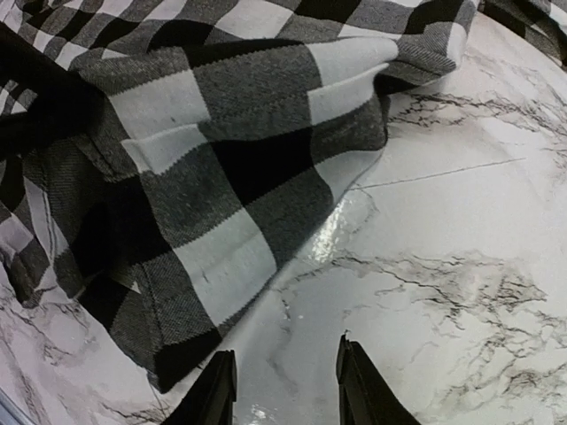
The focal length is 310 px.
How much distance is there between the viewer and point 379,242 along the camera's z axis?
0.147 metres

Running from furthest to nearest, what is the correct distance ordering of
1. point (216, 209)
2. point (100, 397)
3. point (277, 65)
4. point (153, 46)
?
1. point (153, 46)
2. point (100, 397)
3. point (216, 209)
4. point (277, 65)

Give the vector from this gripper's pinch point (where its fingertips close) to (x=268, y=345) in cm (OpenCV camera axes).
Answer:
(-0.5, 1.6, 4.9)

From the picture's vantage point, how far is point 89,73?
0.085 meters

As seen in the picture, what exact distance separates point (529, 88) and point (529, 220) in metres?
0.101

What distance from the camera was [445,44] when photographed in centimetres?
11.9

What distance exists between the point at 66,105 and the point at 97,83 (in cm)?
1.3

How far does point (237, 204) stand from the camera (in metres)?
0.123

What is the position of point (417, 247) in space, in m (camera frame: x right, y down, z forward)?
(0.072, 0.019, 0.144)

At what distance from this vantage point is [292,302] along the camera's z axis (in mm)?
146

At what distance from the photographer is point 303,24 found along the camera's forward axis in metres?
0.180

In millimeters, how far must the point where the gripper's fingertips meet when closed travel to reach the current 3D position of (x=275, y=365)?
53

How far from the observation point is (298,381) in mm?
137

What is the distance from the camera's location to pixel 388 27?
0.163 metres

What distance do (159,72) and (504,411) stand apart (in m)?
0.234

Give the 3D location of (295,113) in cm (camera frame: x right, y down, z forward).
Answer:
(0.7, -3.4, 10.5)

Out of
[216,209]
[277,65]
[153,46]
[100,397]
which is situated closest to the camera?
[277,65]

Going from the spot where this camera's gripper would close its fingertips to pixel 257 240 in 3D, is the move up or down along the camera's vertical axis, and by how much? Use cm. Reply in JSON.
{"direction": "up", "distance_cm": 3.9}

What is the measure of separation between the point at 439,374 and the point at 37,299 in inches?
9.90

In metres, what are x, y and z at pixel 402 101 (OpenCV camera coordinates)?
(0.075, -0.064, 0.163)

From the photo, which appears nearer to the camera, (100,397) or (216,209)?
(216,209)

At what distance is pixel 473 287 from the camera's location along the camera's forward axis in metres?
0.135

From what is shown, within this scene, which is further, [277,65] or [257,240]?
[257,240]

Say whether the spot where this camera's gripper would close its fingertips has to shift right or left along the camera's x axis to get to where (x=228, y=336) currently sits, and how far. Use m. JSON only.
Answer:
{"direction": "left", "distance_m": 0.026}

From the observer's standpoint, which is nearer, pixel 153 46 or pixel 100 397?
pixel 100 397

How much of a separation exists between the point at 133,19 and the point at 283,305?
25.1 cm

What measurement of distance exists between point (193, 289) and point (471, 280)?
138mm
